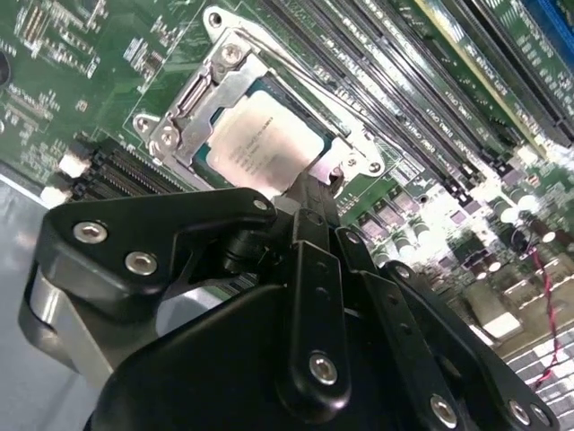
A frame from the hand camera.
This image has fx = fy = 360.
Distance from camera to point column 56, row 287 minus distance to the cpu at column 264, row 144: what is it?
-8.8 cm
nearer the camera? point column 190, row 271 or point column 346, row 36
Point column 190, row 271
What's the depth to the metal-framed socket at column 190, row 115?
15.5 cm
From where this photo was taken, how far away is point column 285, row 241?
11.7 cm
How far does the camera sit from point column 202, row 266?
10.7 cm
